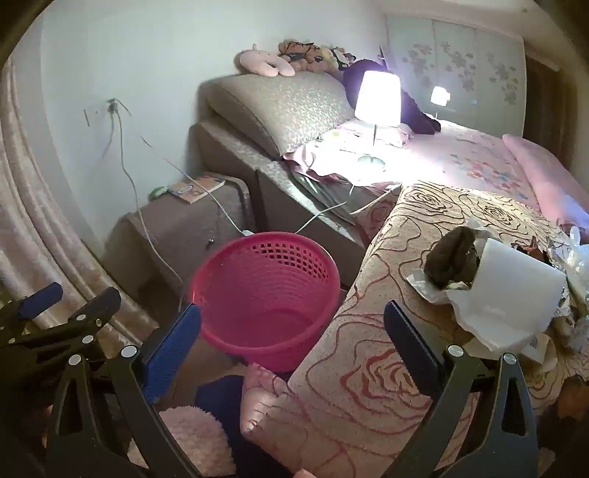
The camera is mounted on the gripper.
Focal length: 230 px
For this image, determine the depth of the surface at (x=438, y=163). Approx. 30.3 inches
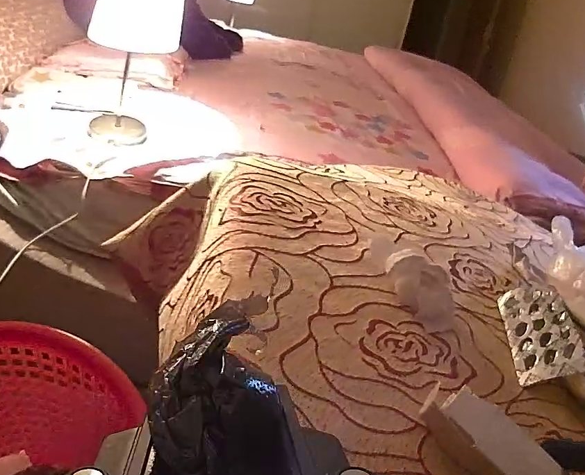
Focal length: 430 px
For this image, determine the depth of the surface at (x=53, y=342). Approx. 9.9 inches
